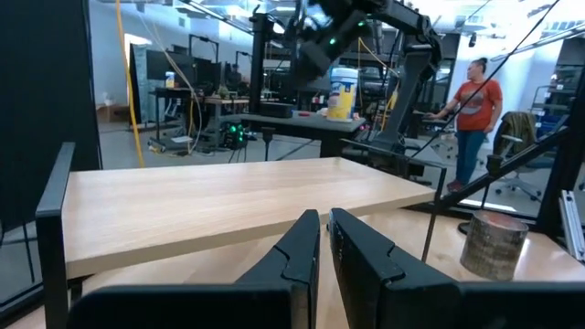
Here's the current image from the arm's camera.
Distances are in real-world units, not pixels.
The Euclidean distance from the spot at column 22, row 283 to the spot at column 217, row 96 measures 4.98 meters.
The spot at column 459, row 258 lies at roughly 0.52 meters from the camera.
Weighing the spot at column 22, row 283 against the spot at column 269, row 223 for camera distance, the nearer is the spot at column 269, row 223.
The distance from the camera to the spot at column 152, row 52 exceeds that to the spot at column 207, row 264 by 4.16 meters.
